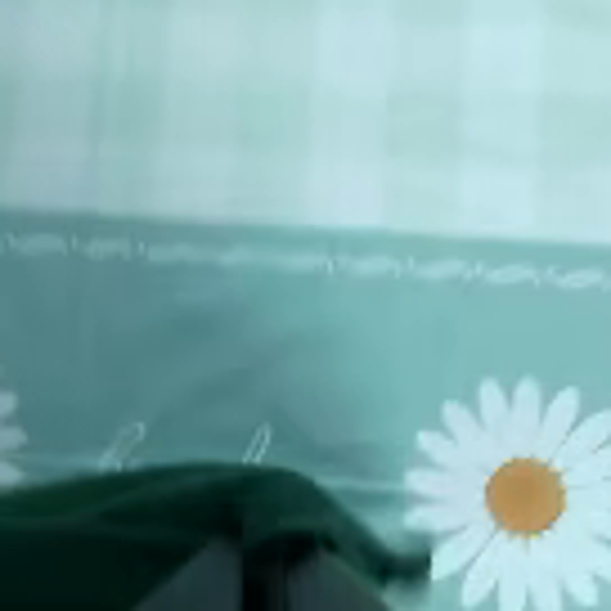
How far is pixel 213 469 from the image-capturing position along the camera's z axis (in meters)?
0.538

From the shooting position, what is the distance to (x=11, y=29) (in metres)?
0.578

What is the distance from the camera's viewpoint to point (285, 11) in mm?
578

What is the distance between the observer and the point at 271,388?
0.544 meters

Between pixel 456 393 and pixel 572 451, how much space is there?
0.217 feet

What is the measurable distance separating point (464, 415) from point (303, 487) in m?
0.092

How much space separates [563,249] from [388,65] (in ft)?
0.450

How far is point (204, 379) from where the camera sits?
21.46 inches

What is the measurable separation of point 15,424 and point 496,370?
0.257m

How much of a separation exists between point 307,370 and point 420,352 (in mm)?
60

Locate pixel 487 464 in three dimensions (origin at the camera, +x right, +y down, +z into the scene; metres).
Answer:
(0.094, 0.083, 0.535)

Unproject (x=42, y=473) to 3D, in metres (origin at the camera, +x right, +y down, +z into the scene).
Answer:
(-0.140, 0.090, 0.539)

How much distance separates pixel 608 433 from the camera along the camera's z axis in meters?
0.537

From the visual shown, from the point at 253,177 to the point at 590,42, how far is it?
19.7 cm

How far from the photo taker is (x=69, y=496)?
0.527 meters

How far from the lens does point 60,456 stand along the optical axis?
1.768 feet

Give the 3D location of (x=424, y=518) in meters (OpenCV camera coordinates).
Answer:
(0.062, 0.111, 0.533)

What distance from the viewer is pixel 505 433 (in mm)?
538
